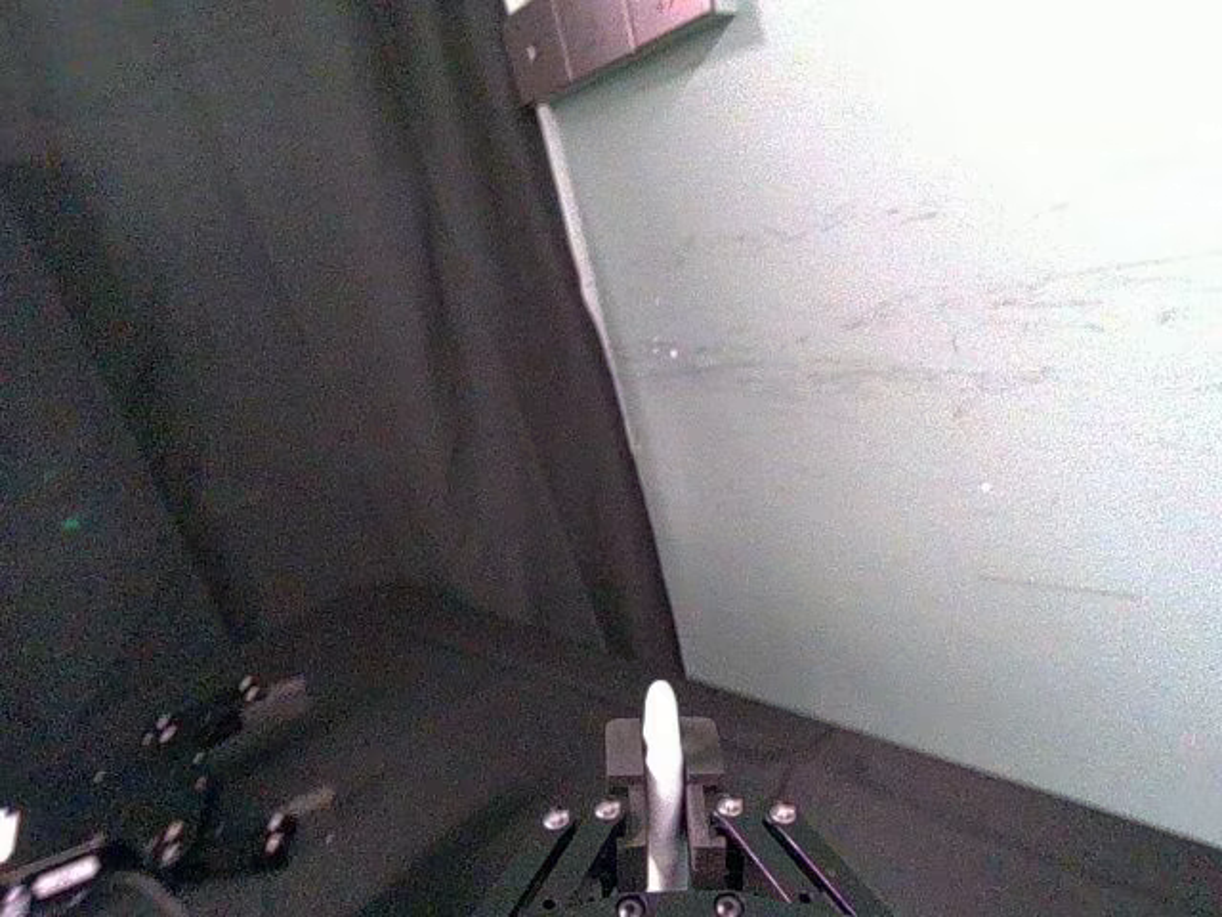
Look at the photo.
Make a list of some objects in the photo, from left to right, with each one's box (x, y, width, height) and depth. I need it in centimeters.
black curtain: [0, 0, 680, 678]; 77.2 cm
dark wall-mounted box: [504, 0, 231, 103]; 75.4 cm

